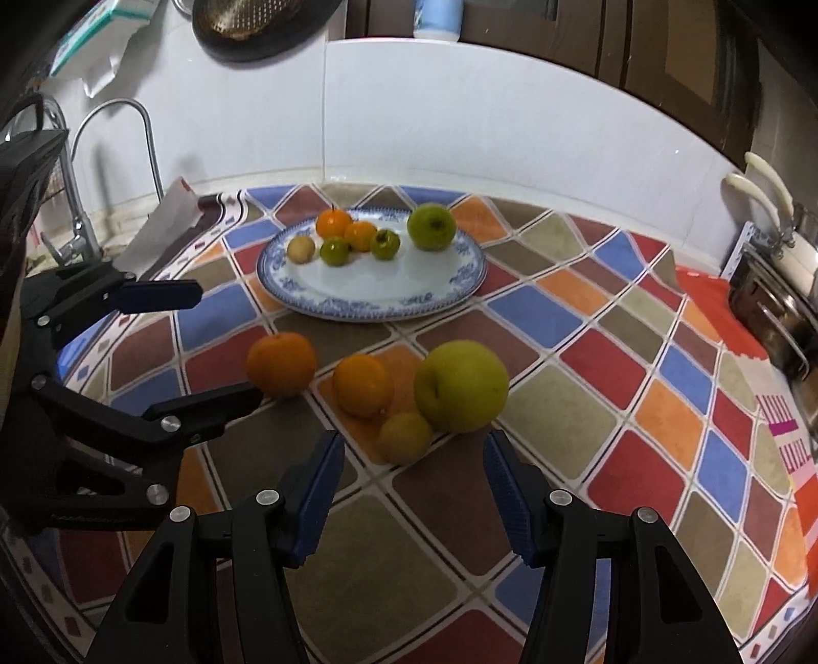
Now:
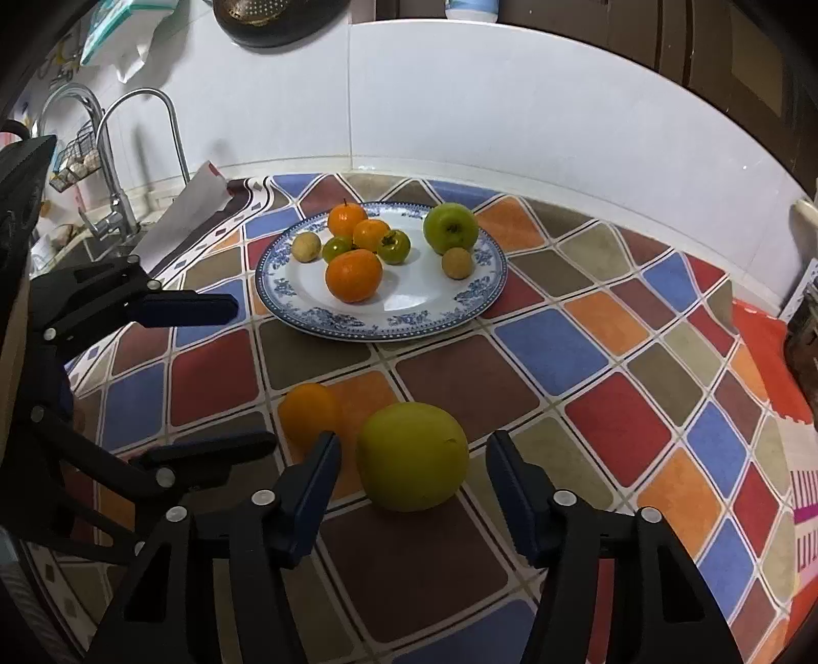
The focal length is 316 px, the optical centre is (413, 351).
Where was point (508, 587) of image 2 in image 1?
hidden
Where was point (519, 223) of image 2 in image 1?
[484, 219]
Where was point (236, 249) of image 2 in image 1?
[223, 259]
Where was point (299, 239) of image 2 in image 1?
[295, 242]
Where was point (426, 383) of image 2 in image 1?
hidden
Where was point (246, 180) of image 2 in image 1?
[218, 195]
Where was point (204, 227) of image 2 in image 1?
[180, 242]
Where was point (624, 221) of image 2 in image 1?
[574, 209]
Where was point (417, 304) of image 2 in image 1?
[420, 288]
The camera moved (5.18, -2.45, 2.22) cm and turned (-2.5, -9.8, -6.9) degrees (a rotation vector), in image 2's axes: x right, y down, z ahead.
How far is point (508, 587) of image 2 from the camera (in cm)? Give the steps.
Same point in image 1: hidden, so can't triangulate
Depth by eye: about 11.1 cm
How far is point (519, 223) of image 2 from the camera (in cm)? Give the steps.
Same point in image 1: (484, 219)
Lens distortion: too large to triangulate
Depth by eye: about 31.0 cm
